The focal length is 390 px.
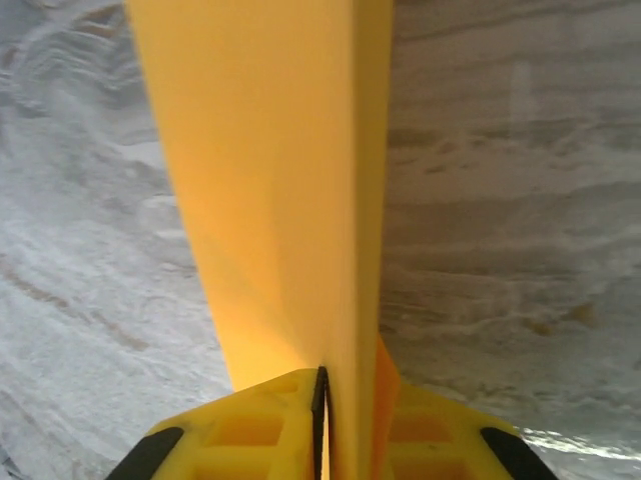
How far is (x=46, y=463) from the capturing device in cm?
35.2

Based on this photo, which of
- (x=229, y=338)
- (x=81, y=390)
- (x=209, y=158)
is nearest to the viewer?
(x=209, y=158)

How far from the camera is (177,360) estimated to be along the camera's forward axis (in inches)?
5.75

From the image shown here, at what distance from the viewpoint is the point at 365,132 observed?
73 millimetres

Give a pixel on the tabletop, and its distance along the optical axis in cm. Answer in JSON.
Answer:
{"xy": [501, 200], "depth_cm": 6.5}

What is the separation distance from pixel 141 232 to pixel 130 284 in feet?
0.090

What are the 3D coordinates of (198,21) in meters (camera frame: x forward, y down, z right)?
(0.081, -0.046, -0.026)

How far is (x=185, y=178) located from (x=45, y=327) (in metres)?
0.164

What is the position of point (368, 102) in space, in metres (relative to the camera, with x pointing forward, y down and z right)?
(0.070, -0.025, 0.008)

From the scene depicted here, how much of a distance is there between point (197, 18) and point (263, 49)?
0.018 metres

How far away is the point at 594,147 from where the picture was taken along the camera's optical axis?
0.184 ft

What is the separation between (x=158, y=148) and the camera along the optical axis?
104 millimetres

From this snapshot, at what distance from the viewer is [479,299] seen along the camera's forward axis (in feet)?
0.245

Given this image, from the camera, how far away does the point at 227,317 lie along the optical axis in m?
0.118

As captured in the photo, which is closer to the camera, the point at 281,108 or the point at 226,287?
the point at 281,108

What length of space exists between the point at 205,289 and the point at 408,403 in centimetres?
7.1

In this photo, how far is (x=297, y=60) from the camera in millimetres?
74

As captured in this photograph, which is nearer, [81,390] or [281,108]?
[281,108]
